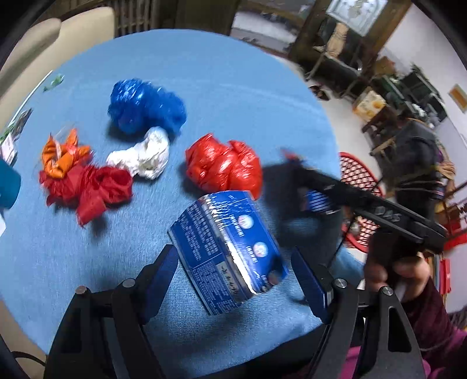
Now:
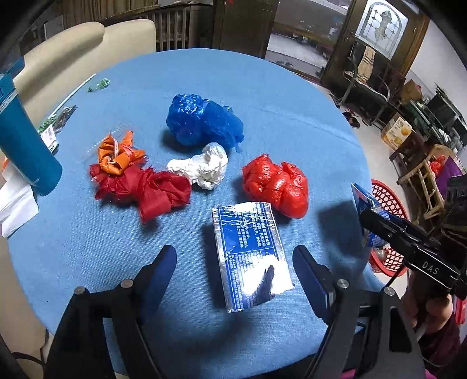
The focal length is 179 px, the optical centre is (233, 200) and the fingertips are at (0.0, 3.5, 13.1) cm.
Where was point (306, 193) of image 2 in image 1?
[257, 173]
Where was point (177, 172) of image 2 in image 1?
[117, 165]
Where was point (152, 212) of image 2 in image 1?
[88, 214]
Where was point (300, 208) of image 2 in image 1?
[251, 190]
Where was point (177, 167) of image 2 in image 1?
[118, 159]
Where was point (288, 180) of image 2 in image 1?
[235, 160]
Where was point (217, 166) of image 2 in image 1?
[155, 153]
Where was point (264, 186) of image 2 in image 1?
[208, 170]
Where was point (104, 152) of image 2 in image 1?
[47, 156]
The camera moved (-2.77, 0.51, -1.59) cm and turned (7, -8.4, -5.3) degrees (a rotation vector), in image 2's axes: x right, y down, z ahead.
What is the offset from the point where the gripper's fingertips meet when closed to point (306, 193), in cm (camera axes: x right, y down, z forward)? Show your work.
Same point in image 1: (257, 173)
Lens distortion: too large to triangulate
Estimated depth ≈ 17.4 cm
Right of the camera ≈ 7.5 cm
Down from the camera ≈ -0.7 cm
Offset = (right, down, depth) - fingertips = (7.5, -0.7, 17.4) - (0.0, 3.5, 13.1) = (7.5, -4.2, 4.3) cm
If I closed now, would that point be between the fingertips? no
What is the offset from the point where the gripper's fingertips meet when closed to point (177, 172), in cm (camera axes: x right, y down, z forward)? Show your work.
Same point in image 1: (117, 165)
Lens distortion: too large to triangulate
Estimated depth ≈ 17.6 cm
Right of the camera ≈ -5.8 cm
Down from the camera ≈ -2.8 cm
Offset = (right, down, depth) - fingertips = (-5.8, -2.8, 17.6) - (0.0, 3.5, 13.1) = (-5.8, -6.3, 4.5) cm
If I closed now, would that point be between the fingertips? no
